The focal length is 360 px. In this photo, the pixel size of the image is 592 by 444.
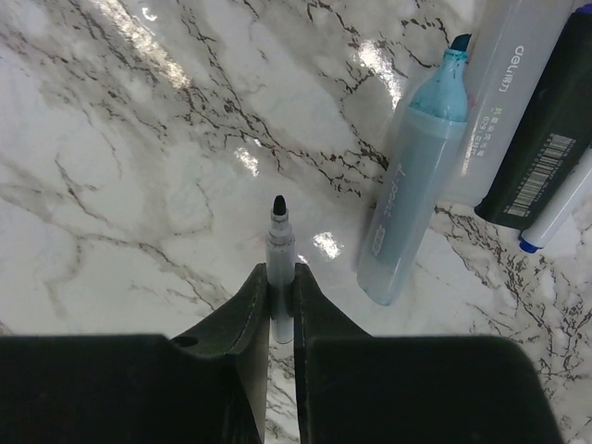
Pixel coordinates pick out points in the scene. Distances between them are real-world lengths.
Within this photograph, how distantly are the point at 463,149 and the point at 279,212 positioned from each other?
7.0 cm

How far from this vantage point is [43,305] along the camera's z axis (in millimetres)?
189

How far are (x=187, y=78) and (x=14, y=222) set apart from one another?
0.11 m

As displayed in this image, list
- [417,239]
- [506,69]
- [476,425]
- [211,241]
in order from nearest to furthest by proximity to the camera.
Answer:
[476,425] < [506,69] < [417,239] < [211,241]

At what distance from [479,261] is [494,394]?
0.15 meters

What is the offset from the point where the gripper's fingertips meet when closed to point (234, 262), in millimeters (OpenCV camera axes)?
(-24, -2, 22)

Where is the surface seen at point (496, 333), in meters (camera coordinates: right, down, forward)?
(0.101, 0.056, 0.184)

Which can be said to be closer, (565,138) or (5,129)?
(565,138)

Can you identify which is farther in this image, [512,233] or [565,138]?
[512,233]

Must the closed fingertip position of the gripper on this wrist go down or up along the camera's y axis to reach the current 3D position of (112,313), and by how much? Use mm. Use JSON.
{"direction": "down", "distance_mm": 27}

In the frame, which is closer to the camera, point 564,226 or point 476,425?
point 476,425

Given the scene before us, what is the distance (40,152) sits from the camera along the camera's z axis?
150mm

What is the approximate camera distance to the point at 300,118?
0.456ft

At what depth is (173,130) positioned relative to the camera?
0.14 m

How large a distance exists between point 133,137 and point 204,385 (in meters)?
0.12

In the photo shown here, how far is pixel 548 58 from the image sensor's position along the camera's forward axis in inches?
4.54

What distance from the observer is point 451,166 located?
0.13 m

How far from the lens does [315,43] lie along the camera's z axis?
127mm

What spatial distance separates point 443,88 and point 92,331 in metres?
0.20

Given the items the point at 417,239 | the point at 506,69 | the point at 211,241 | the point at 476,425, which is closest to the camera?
the point at 476,425

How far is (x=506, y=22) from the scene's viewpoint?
0.363ft

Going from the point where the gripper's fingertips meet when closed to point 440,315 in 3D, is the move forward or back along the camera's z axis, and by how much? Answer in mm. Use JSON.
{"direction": "forward", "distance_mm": 31}

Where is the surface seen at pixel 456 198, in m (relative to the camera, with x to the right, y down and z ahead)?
(0.060, -0.010, 0.137)

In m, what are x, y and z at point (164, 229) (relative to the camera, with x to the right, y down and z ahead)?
(-0.061, 0.003, 0.164)

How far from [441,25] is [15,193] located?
7.34 inches

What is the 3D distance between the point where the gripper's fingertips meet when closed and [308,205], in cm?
3.0

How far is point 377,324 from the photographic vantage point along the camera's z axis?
0.18m
